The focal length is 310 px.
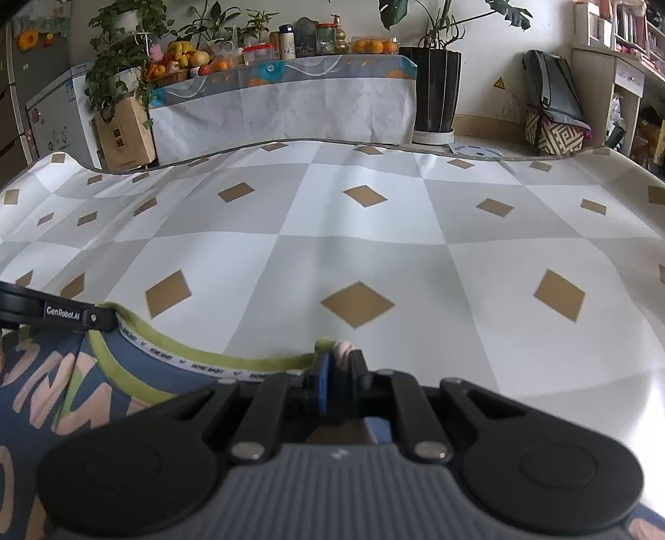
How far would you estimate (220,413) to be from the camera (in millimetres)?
71

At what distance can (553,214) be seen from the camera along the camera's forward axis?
32.8 centimetres

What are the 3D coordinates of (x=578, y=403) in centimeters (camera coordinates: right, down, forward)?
(14.3, 7.0, 13.4)

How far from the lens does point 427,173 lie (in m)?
0.460

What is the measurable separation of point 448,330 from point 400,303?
45mm

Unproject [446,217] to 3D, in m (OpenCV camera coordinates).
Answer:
(0.127, -0.081, 0.345)

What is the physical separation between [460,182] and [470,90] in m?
1.369

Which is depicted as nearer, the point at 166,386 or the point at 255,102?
the point at 166,386

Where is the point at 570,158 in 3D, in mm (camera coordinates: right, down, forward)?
(492, -271, 478)

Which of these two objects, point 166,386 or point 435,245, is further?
point 435,245

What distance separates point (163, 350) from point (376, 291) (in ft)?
0.541

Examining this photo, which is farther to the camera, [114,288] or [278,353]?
[114,288]

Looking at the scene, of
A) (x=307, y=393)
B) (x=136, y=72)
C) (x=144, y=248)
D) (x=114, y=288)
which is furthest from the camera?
(x=136, y=72)

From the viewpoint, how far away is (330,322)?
8.73 inches

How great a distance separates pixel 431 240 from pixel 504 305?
114mm

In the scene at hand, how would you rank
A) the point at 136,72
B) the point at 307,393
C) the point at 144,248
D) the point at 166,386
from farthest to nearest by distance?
the point at 136,72 → the point at 144,248 → the point at 166,386 → the point at 307,393

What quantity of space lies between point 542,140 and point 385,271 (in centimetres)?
149.2

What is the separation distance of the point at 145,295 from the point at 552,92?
1803mm

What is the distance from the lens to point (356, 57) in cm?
100.9

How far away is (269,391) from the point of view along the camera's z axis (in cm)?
8.3

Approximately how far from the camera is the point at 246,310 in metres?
0.237

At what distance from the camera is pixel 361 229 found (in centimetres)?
32.1

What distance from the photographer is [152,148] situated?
1.204 metres
